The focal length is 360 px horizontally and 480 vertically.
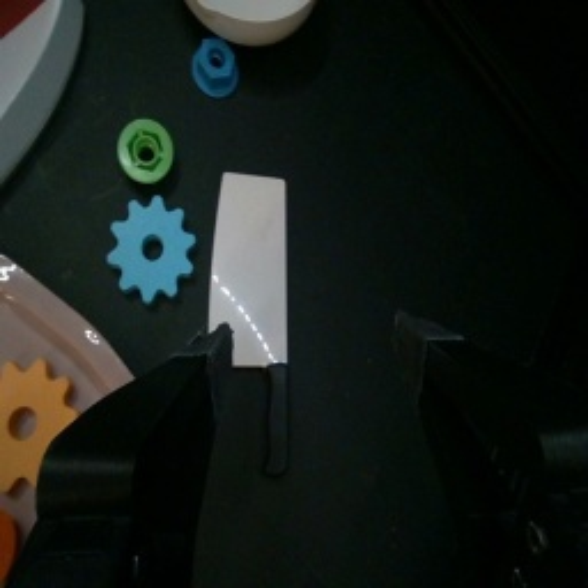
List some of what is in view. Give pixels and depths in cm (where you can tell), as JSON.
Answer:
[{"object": "blue gear", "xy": [150, 249], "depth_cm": 24.5}, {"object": "white cleaver", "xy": [253, 272], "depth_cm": 26.1}, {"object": "green ring", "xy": [148, 152]}]

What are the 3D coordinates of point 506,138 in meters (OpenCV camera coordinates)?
(0.206, -0.113, 0.346)

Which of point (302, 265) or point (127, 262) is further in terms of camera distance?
point (302, 265)

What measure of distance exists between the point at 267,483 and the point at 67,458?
185 mm

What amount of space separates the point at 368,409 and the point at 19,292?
0.236 metres

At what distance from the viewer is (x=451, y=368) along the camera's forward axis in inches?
4.03

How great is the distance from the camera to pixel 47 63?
9.01 inches

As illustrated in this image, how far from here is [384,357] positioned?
0.910 feet

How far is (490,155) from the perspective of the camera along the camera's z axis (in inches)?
13.27

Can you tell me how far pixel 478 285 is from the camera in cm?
31.0

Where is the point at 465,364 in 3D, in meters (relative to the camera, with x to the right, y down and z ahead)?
(0.047, 0.014, 0.099)

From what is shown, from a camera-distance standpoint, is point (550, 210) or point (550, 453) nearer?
point (550, 453)

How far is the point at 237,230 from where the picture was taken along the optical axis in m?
0.263

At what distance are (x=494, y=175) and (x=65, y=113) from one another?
14.05 inches

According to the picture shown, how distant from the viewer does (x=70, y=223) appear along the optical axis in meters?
0.236

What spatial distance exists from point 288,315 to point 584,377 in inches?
10.77

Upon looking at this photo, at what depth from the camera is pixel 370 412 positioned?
0.268m

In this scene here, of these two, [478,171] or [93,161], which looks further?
[478,171]
